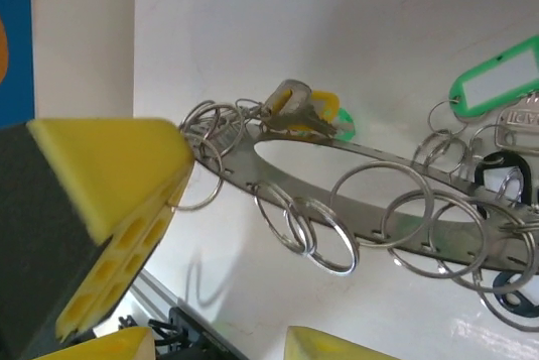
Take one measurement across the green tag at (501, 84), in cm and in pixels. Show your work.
True size ~ 2.2 cm
Edges: (489, 59), (510, 101)
Apparent size = sqrt((510 - 489)**2 + (101 - 59)**2) = 47 px
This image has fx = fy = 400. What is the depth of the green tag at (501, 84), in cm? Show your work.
Depth = focal length * true size / apparent size = 400 * 2.2 / 47 = 18.7 cm
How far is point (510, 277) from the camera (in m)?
0.176
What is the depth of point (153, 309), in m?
0.543
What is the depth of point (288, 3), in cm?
29.1
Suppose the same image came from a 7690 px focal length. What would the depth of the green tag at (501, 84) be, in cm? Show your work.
Depth = focal length * true size / apparent size = 7690 * 2.2 / 47 = 360.0 cm
